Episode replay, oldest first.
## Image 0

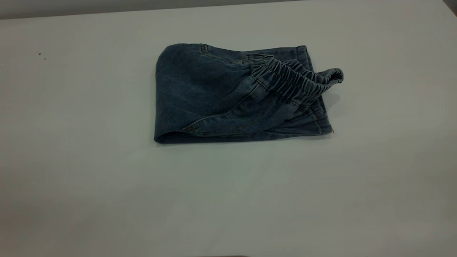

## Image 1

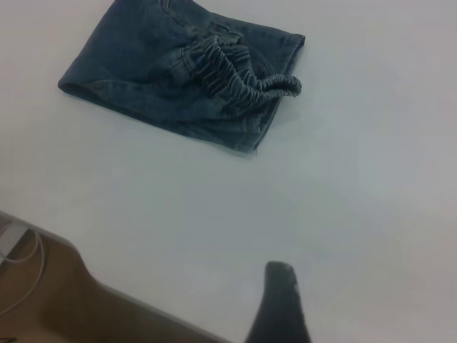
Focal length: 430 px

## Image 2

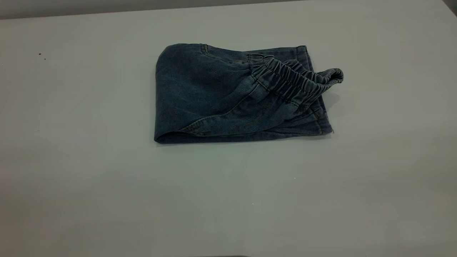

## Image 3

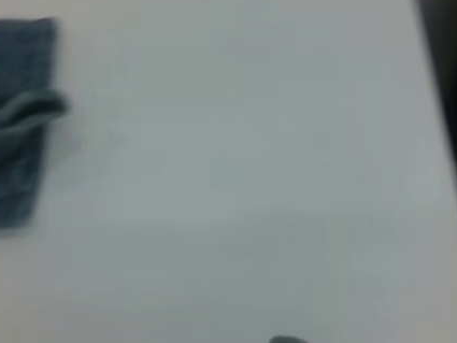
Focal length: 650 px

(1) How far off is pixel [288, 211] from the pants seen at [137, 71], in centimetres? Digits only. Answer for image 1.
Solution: 26.2
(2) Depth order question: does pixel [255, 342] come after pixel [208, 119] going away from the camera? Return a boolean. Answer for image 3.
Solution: false
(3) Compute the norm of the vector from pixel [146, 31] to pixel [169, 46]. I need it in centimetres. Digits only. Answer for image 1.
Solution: 5.6
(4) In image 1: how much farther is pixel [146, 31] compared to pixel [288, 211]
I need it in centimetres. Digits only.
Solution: 10.9
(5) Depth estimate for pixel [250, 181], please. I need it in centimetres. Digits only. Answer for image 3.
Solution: 50.4
